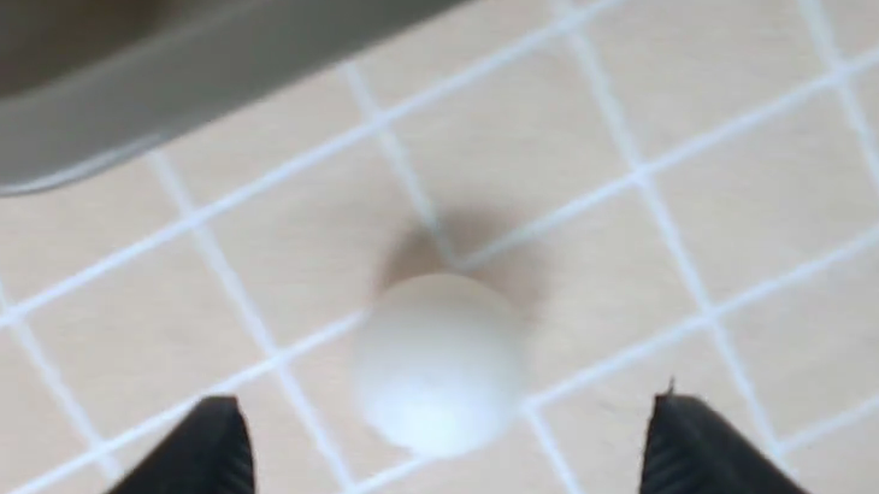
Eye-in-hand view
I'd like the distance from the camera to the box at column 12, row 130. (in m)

about 0.152m

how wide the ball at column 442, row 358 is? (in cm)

about 3.7cm

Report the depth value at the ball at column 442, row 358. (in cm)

about 21.9cm

